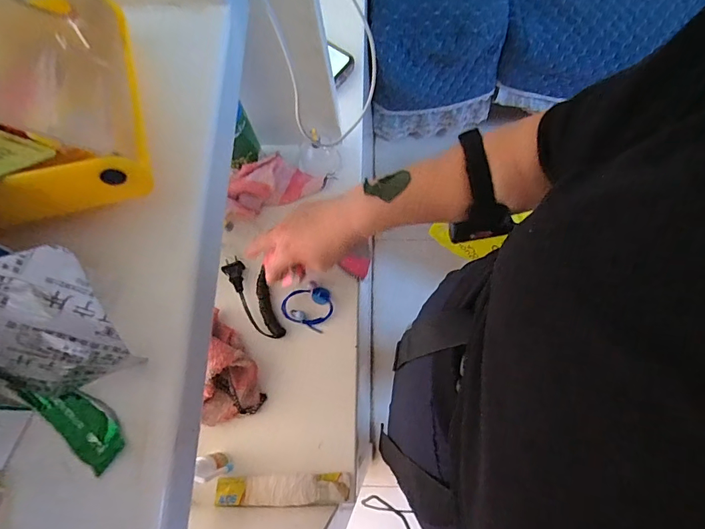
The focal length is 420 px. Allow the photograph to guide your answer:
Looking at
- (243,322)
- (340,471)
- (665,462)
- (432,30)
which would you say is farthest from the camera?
(432,30)

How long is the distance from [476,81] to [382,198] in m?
1.110

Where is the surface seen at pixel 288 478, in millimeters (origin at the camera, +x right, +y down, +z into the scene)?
(-73, 249, 483)

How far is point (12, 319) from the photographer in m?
0.118

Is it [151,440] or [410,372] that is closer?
[151,440]

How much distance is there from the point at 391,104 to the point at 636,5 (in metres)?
0.766

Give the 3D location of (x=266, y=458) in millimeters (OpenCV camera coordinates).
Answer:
(-100, 232, 498)

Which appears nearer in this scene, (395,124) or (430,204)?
(430,204)

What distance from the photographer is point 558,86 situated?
1.335 metres

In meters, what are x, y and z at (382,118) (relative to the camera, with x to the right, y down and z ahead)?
(0.112, -0.509, 1.500)

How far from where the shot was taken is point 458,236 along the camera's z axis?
47.4cm

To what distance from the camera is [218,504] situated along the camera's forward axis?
0.480 metres

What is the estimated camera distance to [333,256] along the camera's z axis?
0.447 metres

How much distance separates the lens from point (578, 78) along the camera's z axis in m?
1.295

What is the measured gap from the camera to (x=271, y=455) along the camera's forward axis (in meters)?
0.500

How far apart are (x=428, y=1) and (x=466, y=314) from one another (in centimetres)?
112.1

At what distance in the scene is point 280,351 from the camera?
0.539 meters

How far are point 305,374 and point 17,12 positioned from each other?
1.461ft

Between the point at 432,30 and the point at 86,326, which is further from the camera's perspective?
the point at 432,30

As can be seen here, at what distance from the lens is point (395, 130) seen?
1552 mm

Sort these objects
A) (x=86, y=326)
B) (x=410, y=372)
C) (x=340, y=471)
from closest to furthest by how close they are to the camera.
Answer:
(x=86, y=326), (x=410, y=372), (x=340, y=471)

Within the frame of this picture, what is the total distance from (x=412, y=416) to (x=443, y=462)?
52 mm

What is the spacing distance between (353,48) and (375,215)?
0.853 meters
